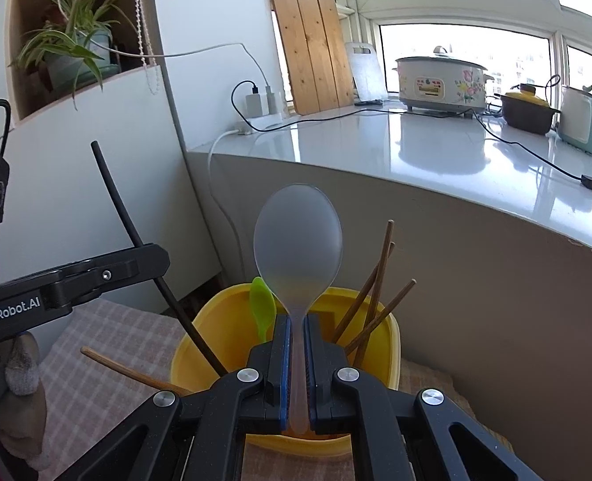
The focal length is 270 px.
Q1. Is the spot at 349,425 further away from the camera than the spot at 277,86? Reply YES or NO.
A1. NO.

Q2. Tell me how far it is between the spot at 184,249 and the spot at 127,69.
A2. The distance is about 41.7 cm.

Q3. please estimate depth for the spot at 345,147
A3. 35.1 cm.

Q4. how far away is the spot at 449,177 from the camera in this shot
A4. Roughly 23.1 cm from the viewpoint.

